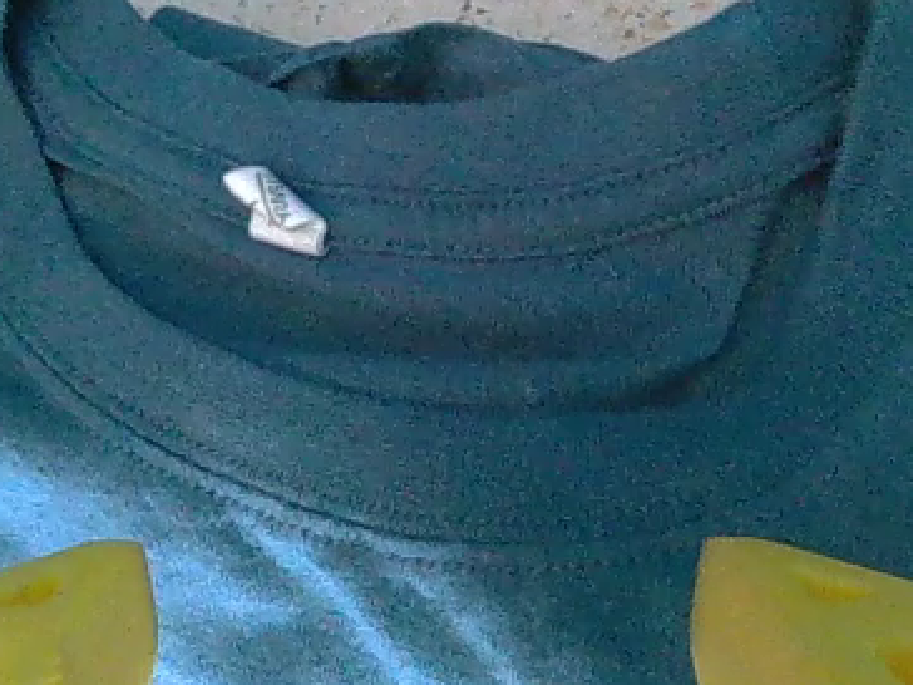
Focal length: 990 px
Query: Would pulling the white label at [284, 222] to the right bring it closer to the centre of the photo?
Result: Yes.
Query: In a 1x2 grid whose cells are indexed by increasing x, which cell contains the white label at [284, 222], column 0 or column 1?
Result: Column 0.
